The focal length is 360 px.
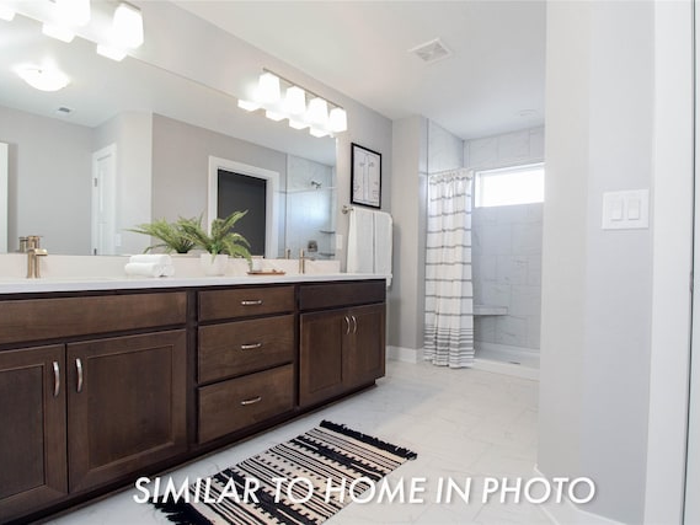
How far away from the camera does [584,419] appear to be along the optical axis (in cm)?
117

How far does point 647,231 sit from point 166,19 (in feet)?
8.05

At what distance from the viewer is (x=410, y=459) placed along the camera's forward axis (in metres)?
1.67

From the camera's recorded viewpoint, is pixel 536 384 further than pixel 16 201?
Yes

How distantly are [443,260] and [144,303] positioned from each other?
2600 mm

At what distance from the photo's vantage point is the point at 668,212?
1027 mm

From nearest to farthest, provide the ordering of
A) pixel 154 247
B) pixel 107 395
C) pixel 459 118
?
pixel 107 395 < pixel 154 247 < pixel 459 118

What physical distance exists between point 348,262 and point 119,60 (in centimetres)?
195

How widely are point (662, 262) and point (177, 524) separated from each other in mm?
1781

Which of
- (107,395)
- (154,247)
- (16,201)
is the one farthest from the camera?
(154,247)

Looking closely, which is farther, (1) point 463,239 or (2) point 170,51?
(1) point 463,239

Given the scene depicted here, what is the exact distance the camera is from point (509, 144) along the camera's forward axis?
3852 mm

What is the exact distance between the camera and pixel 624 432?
1.10 m

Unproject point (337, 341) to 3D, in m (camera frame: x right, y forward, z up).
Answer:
(-0.07, 2.27, -0.49)

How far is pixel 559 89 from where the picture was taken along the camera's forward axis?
4.40 feet

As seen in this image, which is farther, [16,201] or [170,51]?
[170,51]

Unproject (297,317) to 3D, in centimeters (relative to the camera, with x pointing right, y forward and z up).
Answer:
(-29, 203, -31)

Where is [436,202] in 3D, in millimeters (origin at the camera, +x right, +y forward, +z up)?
(847, 3500, 589)

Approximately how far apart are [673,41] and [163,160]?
87.9 inches

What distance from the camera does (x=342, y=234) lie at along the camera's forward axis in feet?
10.2

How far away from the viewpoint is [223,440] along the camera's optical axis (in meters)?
1.71

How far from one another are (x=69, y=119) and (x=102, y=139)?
0.47 ft

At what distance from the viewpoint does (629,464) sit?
3.58 ft
